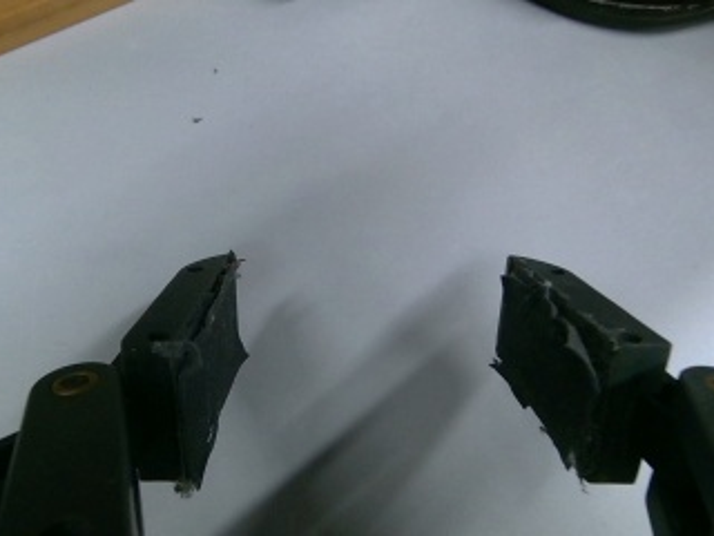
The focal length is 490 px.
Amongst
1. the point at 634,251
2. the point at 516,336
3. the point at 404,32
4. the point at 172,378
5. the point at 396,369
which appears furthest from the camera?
the point at 404,32

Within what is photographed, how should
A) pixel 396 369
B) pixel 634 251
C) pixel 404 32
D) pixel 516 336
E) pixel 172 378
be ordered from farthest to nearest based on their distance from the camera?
1. pixel 404 32
2. pixel 634 251
3. pixel 396 369
4. pixel 516 336
5. pixel 172 378

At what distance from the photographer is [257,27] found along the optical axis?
15.4 cm

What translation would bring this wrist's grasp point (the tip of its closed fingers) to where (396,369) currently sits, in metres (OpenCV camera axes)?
(0.006, 0.017, 0.003)

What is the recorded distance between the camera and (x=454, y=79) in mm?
156

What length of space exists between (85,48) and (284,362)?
0.373 ft

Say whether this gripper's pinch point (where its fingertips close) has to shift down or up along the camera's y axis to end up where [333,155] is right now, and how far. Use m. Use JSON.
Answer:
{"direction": "up", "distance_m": 0.040}

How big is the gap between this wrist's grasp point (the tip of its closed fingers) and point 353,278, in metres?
0.013

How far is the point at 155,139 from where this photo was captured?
133mm

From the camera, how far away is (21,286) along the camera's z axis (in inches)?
4.41

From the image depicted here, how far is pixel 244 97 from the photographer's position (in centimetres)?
14.3

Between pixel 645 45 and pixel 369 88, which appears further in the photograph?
pixel 645 45

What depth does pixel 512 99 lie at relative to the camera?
155 millimetres

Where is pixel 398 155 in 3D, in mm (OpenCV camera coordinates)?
(12, -33, 141)

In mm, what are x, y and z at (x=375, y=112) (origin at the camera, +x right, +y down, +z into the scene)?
(5, -47, 146)

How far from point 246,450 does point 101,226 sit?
0.067 m

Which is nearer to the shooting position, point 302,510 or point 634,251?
point 302,510

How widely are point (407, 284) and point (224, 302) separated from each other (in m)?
0.057

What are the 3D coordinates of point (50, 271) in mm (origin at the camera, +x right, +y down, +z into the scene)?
(-75, 1, 114)

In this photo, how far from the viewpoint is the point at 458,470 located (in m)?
0.110

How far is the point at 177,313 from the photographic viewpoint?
0.235 feet

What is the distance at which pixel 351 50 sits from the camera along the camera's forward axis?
155mm

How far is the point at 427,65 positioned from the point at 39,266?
0.127 metres

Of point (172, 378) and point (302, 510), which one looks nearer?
point (172, 378)

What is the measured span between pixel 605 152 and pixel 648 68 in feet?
0.143

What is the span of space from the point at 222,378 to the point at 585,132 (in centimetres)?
13.4

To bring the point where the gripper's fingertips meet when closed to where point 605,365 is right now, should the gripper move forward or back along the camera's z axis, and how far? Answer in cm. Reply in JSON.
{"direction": "back", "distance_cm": 4.5}
